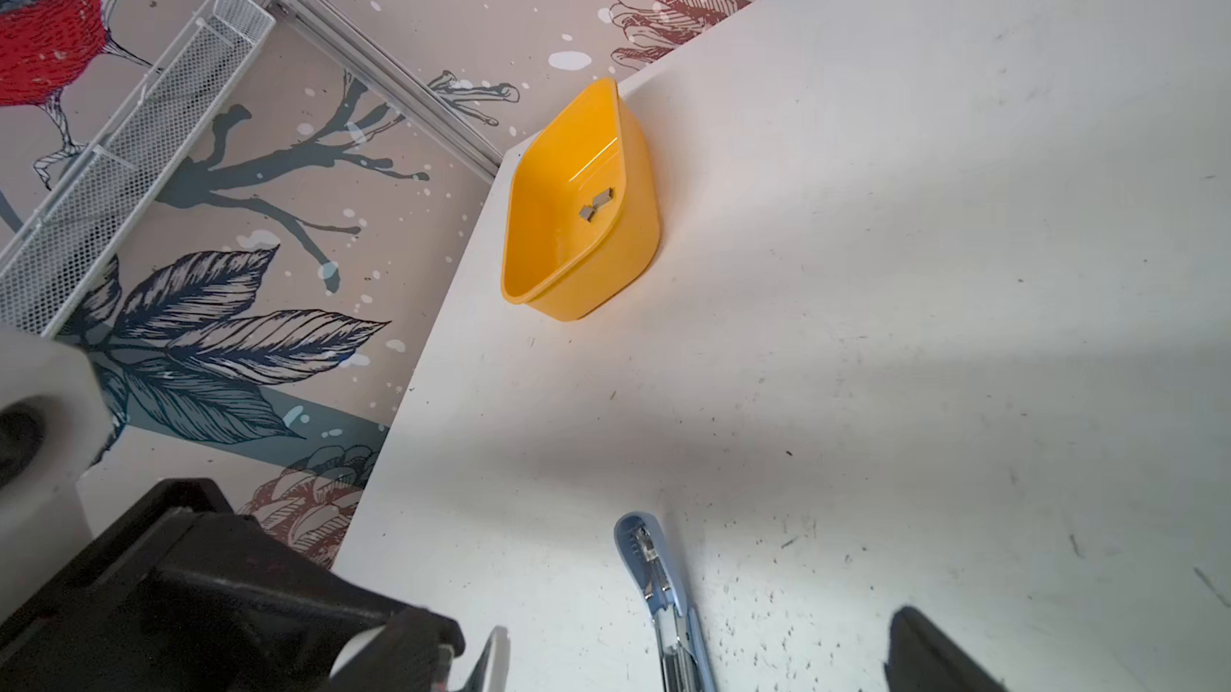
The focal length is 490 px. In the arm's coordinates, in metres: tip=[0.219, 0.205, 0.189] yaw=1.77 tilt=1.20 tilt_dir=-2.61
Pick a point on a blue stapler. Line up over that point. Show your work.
Blue stapler: at (671, 633)
Spot straight below the gripper: (922, 672)
Offset right in the picture ≈ -0.121 m
Offset up in the picture ≈ 0.021 m
Picture right, in the arm's axes = (cos(yaw), sin(yaw)) = (cos(1.77), sin(1.77)) = (-0.198, 0.980)
Picture up, in the arm's axes = (-sin(yaw), cos(yaw)) = (-0.980, -0.198)
Move = offset right × picture right + offset up × picture up = -0.121 × (-0.198, 0.980) + 0.021 × (-0.980, -0.198) = (0.003, -0.123) m
New position = tip + move = (0.219, 0.205) + (0.003, -0.123) = (0.222, 0.082) m
Length of the move = √(0.003² + (-0.123)²) = 0.123 m
Lined up to begin with (within 0.02 m)? 0.123 ≥ 0.02, so no
